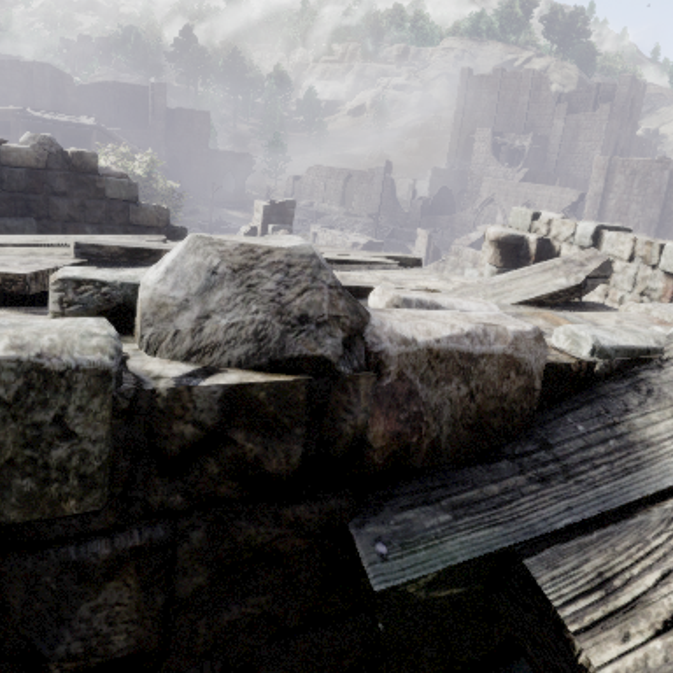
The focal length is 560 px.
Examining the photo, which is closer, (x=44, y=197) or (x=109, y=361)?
(x=109, y=361)

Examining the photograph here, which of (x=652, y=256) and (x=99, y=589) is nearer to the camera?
(x=99, y=589)

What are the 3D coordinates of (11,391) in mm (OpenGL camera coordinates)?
(-597, -96, -1084)

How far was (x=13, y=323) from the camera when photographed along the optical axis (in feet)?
3.83

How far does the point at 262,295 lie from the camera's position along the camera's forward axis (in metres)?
1.41

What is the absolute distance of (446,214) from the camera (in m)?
59.3

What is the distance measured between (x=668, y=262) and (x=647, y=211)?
35.6 m

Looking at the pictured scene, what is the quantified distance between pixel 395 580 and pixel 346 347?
56 cm

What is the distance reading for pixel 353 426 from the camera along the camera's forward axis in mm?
1477

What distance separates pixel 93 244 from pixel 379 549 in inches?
198

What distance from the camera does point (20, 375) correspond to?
108cm

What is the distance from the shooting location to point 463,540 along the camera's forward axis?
1443 millimetres

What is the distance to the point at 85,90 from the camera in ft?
198

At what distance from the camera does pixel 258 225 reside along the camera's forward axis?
21.5 metres

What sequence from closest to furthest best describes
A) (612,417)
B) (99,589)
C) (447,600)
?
(99,589), (447,600), (612,417)

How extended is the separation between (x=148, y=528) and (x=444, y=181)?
74690 mm

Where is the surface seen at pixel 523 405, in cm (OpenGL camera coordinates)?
(57, -20, -170)

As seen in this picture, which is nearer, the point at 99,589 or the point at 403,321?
the point at 99,589

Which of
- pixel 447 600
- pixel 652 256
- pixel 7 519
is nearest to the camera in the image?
pixel 7 519

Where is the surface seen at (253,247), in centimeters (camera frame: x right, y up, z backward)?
(-21, 24, -146)

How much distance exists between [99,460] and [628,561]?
1256 mm

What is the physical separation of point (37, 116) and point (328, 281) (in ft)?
151

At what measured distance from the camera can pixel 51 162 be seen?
9641 mm
